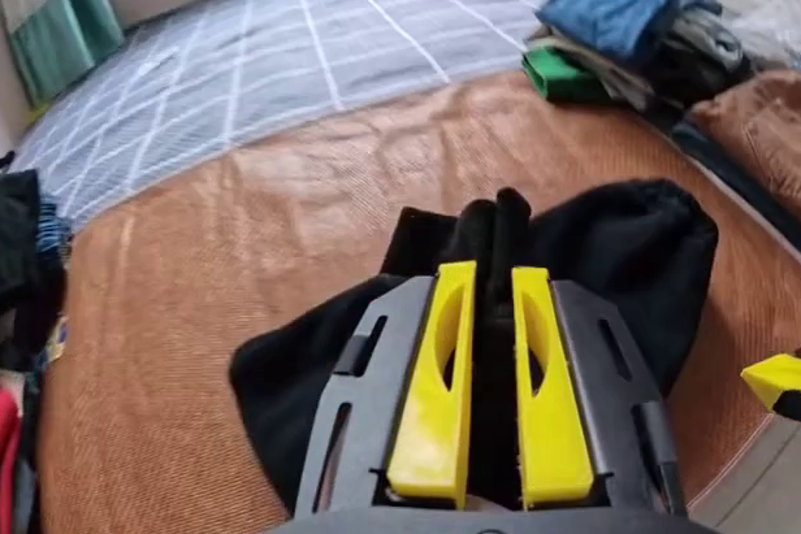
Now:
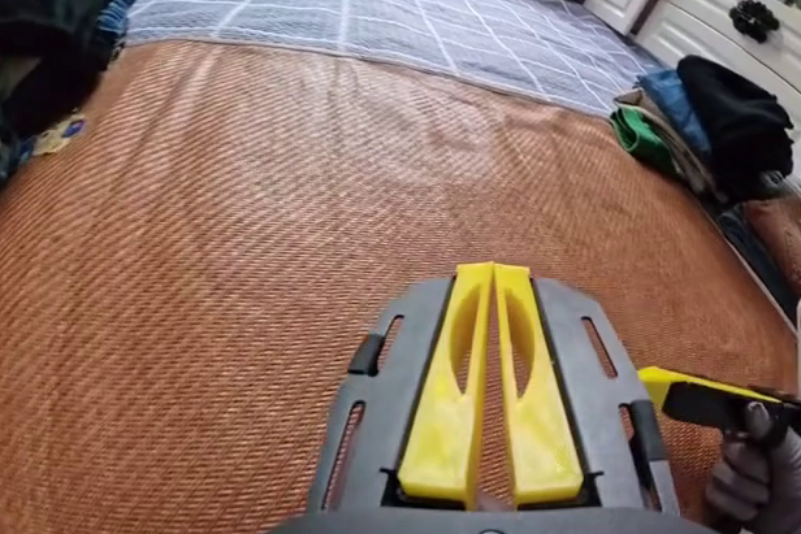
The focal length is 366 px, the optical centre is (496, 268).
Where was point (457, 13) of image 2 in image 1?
[353, 19]
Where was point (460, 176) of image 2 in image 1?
[331, 239]
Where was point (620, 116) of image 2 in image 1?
[527, 61]
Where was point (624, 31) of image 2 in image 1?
out of view
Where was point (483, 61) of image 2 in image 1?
[374, 69]
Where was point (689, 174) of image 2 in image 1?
[625, 93]
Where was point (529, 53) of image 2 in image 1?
[433, 27]
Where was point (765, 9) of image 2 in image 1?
out of view
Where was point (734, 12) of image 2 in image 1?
out of view
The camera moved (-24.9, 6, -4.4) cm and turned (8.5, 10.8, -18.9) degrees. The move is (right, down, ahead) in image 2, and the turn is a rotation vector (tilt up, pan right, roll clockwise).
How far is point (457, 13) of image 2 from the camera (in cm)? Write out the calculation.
Same point in image 1: (353, 19)
Lens distortion: too large to triangulate
Depth ≈ 104.5 cm
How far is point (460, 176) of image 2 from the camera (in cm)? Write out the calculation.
Same point in image 1: (331, 239)
Lens distortion: too large to triangulate
Depth ≈ 46.5 cm
